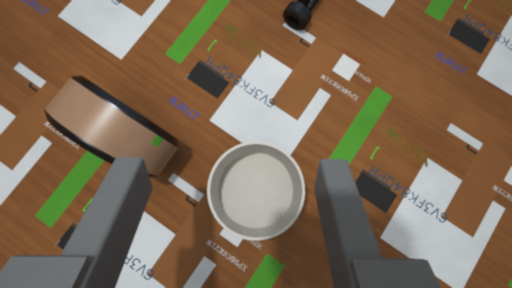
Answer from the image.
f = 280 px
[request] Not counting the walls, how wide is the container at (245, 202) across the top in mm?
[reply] 66 millimeters
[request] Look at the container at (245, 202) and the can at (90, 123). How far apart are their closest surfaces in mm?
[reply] 31 millimeters
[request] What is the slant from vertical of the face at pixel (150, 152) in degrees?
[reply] 28 degrees
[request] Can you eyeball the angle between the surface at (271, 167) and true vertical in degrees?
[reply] 90 degrees
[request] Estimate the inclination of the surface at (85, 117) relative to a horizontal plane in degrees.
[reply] 1 degree
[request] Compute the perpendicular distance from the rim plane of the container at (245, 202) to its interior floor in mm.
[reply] 38 millimeters
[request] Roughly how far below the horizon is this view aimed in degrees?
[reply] 81 degrees
